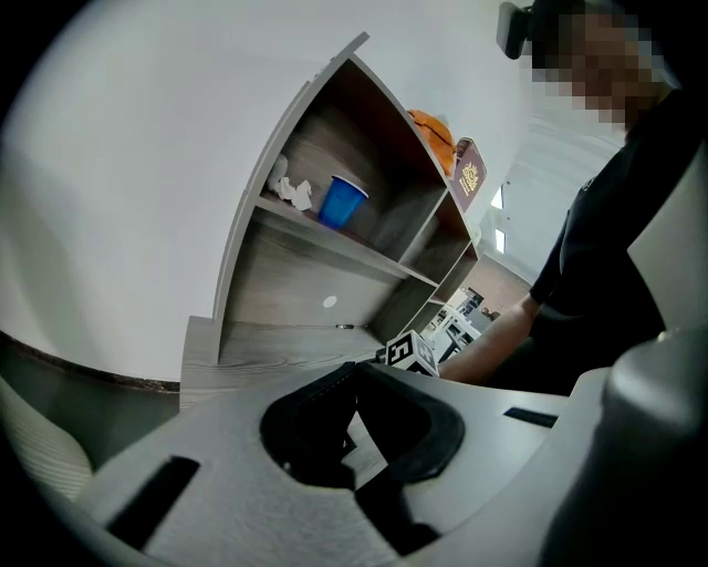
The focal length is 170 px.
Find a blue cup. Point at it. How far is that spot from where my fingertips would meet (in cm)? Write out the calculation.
Where the fingertips would meet: pixel (365, 356), depth ≈ 11.0 cm
Blue cup: pixel (343, 203), depth ≈ 26.3 cm
Forward = object depth - fingertip depth = 26.3 - 11.0 = 15.3 cm
Right of the fingertips ≈ -2.6 cm
Down from the fingertips ≈ -18.1 cm
Distance = √(forward² + right² + down²) = √(15.3² + (-2.6)² + (-18.1)²) = 23.8 cm
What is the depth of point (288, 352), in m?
0.407
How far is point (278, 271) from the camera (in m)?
0.374
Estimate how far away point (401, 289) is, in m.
0.690
